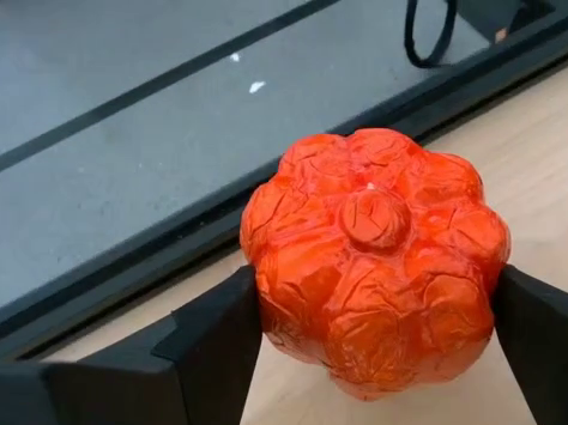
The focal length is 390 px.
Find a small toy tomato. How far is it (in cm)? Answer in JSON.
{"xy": [374, 259], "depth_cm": 8.7}
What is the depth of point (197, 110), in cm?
115.2
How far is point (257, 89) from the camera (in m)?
1.16
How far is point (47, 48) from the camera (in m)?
1.33
